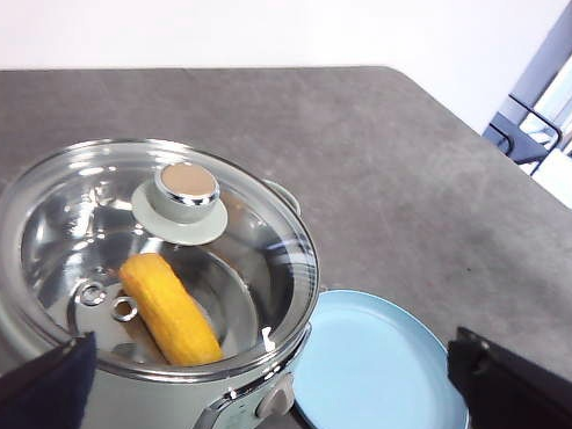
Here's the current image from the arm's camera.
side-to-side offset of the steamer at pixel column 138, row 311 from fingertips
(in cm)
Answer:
left by 11.4 cm
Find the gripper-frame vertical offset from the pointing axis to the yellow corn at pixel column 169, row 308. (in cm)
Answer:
down by 12.4 cm
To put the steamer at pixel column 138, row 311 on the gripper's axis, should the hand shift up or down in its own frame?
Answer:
down
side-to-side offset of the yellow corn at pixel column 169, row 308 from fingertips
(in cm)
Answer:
left by 8.3 cm
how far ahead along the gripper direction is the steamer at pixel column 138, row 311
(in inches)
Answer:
10.8 in
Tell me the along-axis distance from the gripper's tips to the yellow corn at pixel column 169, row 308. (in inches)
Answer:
10.0 in
